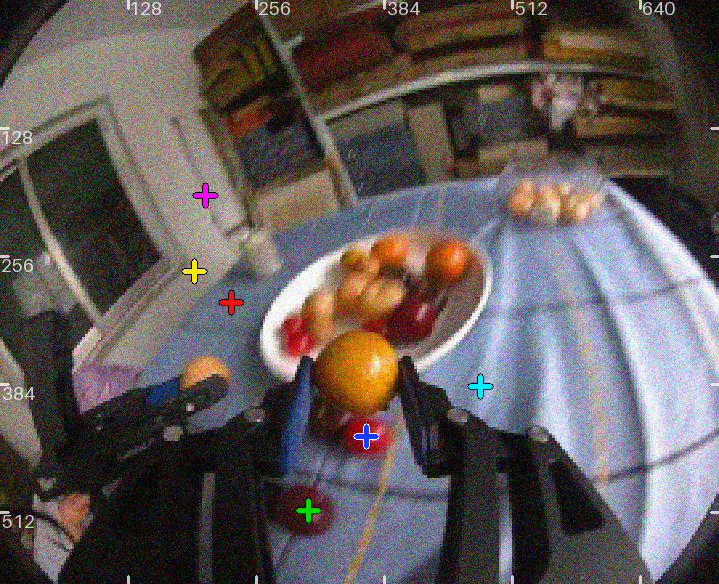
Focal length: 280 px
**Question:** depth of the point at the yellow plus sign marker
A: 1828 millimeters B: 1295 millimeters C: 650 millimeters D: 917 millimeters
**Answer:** B

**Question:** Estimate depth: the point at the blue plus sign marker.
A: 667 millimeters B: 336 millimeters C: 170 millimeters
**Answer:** C

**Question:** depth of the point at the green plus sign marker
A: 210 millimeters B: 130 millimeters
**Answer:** B

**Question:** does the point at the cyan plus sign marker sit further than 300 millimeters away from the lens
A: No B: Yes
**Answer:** A

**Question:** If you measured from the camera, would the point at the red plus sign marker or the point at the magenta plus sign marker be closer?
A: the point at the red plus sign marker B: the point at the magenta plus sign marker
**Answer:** A

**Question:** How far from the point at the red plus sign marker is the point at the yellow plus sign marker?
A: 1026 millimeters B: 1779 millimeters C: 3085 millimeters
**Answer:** A

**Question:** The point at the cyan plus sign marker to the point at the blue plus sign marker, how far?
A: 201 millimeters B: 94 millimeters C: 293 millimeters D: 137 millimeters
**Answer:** B

